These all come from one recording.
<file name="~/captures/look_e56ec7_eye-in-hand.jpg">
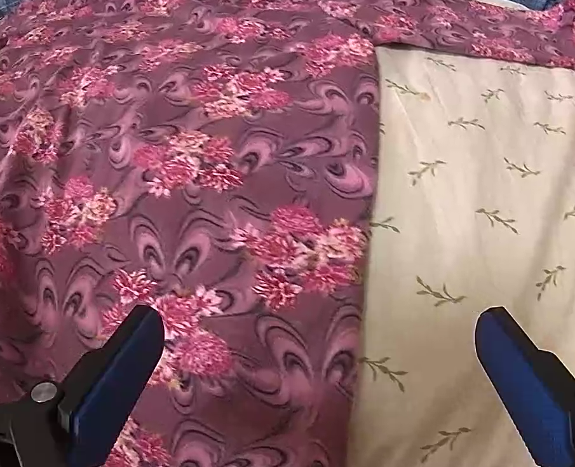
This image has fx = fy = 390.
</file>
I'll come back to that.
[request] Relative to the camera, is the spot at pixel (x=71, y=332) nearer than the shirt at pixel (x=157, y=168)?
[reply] Yes.
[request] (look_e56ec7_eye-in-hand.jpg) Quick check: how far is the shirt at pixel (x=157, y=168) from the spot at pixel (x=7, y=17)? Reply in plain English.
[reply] A straight line from the shirt at pixel (x=157, y=168) to the spot at pixel (x=7, y=17) would be 53.0 cm long.
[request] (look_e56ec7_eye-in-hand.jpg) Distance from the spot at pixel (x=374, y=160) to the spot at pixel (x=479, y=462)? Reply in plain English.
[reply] The distance of the spot at pixel (x=479, y=462) from the spot at pixel (x=374, y=160) is about 18.3 cm.
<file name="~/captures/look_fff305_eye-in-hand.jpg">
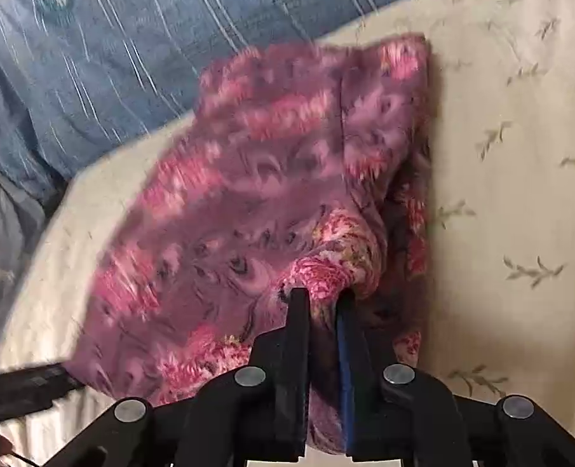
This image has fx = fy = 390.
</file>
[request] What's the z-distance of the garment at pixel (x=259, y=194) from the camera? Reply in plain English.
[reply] The depth of the garment at pixel (x=259, y=194) is 20.8 cm.
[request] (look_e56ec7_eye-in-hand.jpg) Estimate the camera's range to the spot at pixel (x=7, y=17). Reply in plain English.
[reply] Looking through the camera, the spot at pixel (x=7, y=17) is about 44.0 cm away.
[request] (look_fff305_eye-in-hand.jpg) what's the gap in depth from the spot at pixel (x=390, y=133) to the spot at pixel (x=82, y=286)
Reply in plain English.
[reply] The distance from the camera to the spot at pixel (x=82, y=286) exceeds that to the spot at pixel (x=390, y=133) by 16.6 cm.
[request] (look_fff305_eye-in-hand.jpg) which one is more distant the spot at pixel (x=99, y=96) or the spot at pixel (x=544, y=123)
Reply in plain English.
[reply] For the spot at pixel (x=99, y=96) versus the spot at pixel (x=544, y=123), the deeper object is the spot at pixel (x=99, y=96).
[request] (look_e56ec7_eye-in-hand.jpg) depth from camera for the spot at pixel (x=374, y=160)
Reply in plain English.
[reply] Seen from the camera, the spot at pixel (x=374, y=160) lies at a depth of 23.2 cm.
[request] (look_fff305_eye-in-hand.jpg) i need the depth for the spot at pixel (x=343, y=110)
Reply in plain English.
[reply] The spot at pixel (x=343, y=110) appears at a camera distance of 22.0 cm.
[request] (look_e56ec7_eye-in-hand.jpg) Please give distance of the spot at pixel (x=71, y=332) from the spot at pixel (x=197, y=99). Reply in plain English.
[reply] Measured point to point, the spot at pixel (x=71, y=332) and the spot at pixel (x=197, y=99) are 17.1 cm apart.
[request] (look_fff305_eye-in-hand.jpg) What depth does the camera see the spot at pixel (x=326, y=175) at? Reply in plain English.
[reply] The spot at pixel (x=326, y=175) appears at a camera distance of 18.6 cm.
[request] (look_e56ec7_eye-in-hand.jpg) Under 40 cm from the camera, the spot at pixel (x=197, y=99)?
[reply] Yes.
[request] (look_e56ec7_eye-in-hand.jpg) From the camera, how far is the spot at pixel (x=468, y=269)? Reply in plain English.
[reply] The depth of the spot at pixel (x=468, y=269) is 18.6 cm.
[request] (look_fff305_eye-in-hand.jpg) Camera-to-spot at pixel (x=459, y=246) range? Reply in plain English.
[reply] The camera sees the spot at pixel (x=459, y=246) at a depth of 16.8 cm.
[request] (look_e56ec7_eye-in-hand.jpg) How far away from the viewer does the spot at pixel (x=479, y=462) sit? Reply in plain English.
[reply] The depth of the spot at pixel (x=479, y=462) is 15.3 cm.
